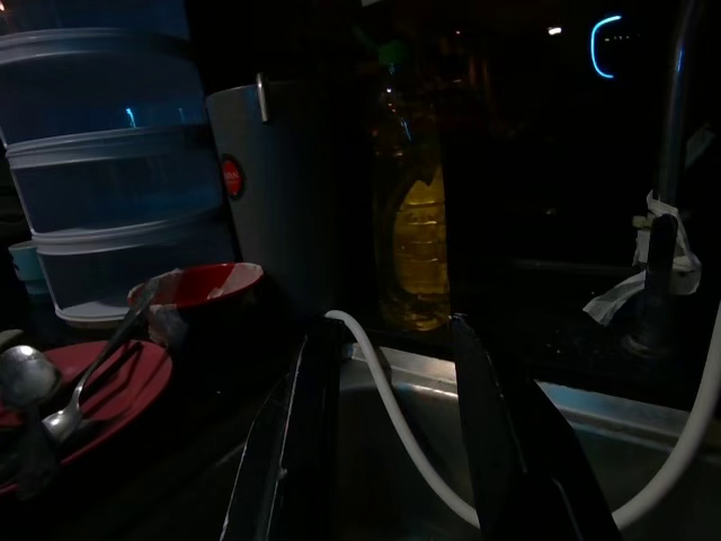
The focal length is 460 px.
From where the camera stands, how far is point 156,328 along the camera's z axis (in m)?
0.415

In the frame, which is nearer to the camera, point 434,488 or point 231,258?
point 434,488

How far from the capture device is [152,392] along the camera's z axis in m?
0.345

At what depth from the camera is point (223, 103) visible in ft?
1.509

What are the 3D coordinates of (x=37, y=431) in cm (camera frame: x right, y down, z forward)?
(-22.1, 11.6, 30.5)

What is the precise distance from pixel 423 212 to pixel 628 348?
0.703 ft

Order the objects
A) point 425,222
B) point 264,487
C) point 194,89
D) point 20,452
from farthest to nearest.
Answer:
point 194,89, point 425,222, point 20,452, point 264,487

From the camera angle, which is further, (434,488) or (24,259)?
(24,259)

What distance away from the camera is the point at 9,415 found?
0.356 meters

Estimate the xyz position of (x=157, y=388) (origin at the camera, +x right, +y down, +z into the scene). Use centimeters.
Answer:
(-16.0, 10.0, 35.2)

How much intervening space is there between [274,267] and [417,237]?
0.161 metres

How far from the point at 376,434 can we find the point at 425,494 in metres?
0.069

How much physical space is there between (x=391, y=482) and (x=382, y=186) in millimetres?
295

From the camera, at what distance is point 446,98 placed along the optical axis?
1.500 feet

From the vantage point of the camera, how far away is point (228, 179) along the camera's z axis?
50.0 cm

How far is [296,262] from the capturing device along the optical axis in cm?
49.4

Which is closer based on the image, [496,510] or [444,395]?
[496,510]

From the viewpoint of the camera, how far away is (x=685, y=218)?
12.70 inches

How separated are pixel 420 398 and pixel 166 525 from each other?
0.226 metres

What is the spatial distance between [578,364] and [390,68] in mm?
302

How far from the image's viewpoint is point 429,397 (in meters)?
0.412

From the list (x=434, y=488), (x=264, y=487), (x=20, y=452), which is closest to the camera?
(x=264, y=487)

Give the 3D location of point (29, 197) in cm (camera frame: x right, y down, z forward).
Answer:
(-40.8, -7.7, 55.1)
